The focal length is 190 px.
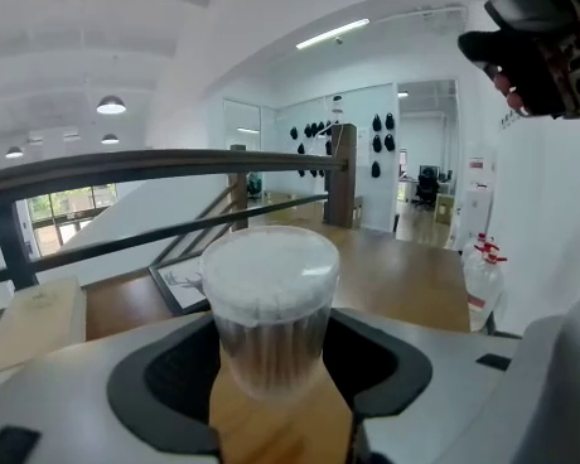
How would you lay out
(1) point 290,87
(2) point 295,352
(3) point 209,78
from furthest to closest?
(1) point 290,87 → (3) point 209,78 → (2) point 295,352

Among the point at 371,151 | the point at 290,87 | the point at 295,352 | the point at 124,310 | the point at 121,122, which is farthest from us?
the point at 121,122

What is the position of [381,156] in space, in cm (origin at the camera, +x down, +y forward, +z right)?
(-117.0, 280.0, 147.5)

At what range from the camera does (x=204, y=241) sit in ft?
6.685

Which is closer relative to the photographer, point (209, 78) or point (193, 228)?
point (193, 228)

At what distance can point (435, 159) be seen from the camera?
5.025 metres

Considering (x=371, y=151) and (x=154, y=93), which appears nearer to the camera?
(x=371, y=151)

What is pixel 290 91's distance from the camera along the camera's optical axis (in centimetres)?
335.4

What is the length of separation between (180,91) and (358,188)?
11.667ft

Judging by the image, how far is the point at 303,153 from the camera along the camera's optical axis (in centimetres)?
365.8

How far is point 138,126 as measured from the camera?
13.839 ft

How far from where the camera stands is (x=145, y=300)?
0.290m

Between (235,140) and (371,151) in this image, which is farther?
(235,140)

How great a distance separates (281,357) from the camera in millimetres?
64

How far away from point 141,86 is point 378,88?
5.227 m

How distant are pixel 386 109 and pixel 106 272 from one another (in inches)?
161.64

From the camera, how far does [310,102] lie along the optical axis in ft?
10.589

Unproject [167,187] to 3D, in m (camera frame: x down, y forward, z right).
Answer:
(-0.445, 1.661, -1.235)

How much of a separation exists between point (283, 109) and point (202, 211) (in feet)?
9.941

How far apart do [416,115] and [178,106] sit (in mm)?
6674

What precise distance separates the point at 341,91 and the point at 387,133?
1105mm

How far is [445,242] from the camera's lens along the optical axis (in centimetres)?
252.6

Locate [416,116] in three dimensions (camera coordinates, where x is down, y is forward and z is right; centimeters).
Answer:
(-355.3, 494.6, 410.9)
